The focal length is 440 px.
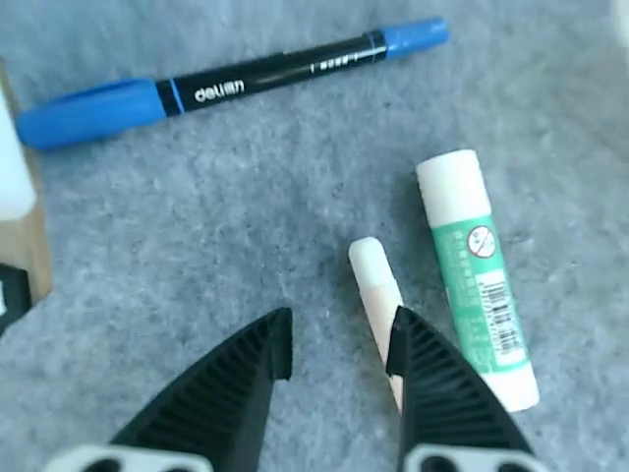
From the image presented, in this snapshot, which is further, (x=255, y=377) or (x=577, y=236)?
(x=577, y=236)

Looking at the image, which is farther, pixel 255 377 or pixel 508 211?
pixel 508 211

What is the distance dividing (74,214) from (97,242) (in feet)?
0.035

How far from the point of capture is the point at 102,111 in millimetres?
127

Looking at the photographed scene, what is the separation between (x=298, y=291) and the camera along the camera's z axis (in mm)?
141

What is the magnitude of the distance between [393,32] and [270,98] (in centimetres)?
4.6

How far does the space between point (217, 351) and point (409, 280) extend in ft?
0.231

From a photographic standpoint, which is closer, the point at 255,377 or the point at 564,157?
the point at 255,377

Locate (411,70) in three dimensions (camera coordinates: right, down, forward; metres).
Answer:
(0.030, -0.059, 0.157)

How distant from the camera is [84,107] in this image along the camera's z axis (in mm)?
126

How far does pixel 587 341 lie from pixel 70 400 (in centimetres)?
16.8

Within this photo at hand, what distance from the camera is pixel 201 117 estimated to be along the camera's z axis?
0.464 ft

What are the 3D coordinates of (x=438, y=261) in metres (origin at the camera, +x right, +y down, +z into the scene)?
(0.036, 0.008, 0.144)

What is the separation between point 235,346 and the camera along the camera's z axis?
4.19 inches

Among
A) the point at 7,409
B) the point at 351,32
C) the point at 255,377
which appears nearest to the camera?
the point at 255,377

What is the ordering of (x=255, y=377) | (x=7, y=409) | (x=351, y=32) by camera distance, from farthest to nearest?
(x=351, y=32), (x=7, y=409), (x=255, y=377)

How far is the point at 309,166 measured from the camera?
14.6cm

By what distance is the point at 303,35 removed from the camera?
0.493ft

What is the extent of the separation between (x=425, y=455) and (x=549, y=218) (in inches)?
4.55

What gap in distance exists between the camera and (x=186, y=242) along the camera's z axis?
0.136 m

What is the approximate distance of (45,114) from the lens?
0.124 m

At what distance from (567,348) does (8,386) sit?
0.577 feet

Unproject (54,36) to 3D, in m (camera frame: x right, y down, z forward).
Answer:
(-0.083, -0.061, 0.135)
